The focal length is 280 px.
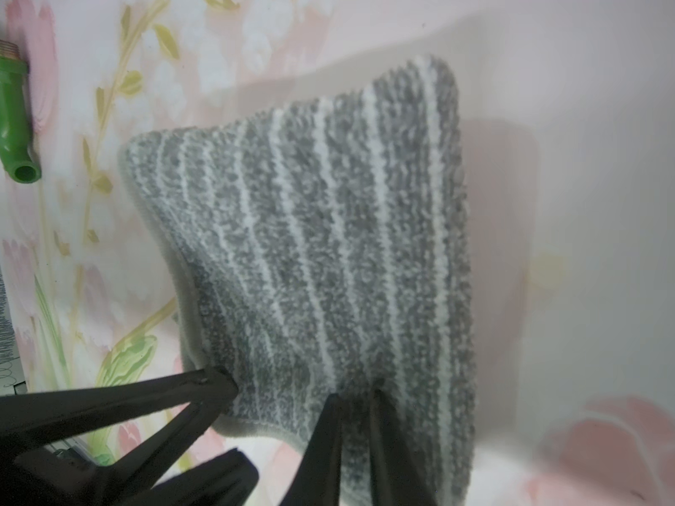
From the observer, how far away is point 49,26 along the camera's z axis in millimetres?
241

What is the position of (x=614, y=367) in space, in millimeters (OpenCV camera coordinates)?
(80, 31, 78)

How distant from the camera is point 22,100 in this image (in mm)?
269

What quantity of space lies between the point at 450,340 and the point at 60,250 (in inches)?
14.08

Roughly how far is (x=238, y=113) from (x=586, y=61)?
0.135 metres

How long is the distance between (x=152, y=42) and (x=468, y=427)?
24.3cm

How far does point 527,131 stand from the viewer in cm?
8.2

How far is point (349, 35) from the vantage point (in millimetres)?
107

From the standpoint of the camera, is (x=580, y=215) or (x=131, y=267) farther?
(x=131, y=267)

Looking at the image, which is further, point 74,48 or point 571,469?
point 74,48

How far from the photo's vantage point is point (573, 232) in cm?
7.9

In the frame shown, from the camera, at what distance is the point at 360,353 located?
0.113m

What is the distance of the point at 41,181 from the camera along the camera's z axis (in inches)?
11.34

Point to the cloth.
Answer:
(325, 240)

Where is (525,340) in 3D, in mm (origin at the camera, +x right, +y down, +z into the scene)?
(61, 26, 89)

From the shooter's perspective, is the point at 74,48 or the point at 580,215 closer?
the point at 580,215

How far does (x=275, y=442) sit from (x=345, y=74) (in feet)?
0.572

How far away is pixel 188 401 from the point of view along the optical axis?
0.119m
